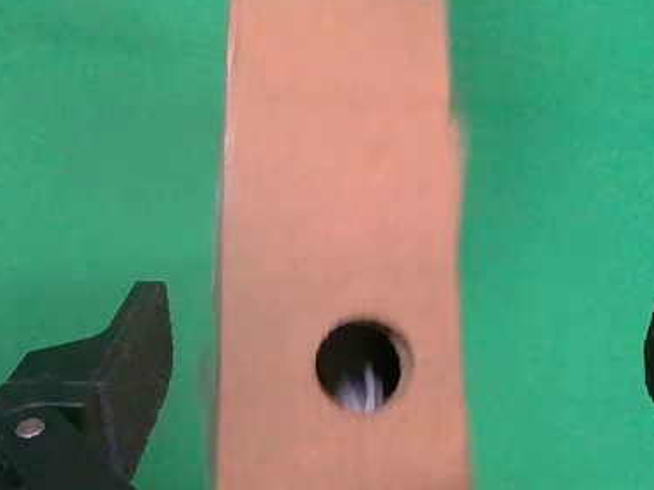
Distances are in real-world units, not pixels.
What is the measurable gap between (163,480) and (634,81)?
1.077 ft

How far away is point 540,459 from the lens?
0.36 m

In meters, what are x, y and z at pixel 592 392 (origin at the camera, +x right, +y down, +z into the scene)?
(0.133, 0.074, 0.368)

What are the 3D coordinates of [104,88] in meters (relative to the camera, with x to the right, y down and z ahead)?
(-0.123, -0.087, 0.427)

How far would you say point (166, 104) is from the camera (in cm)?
42.3

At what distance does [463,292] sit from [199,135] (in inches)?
6.54

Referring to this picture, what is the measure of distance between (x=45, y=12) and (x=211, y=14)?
95 millimetres

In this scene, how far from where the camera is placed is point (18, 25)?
17.36 inches

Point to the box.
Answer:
[339,276]

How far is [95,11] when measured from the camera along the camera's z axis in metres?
0.44

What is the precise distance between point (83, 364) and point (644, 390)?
1.050ft

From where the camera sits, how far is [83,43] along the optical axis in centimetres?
43.5

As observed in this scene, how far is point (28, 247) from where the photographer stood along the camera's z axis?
40.7 cm

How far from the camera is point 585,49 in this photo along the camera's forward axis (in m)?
0.42

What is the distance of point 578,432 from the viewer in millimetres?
364
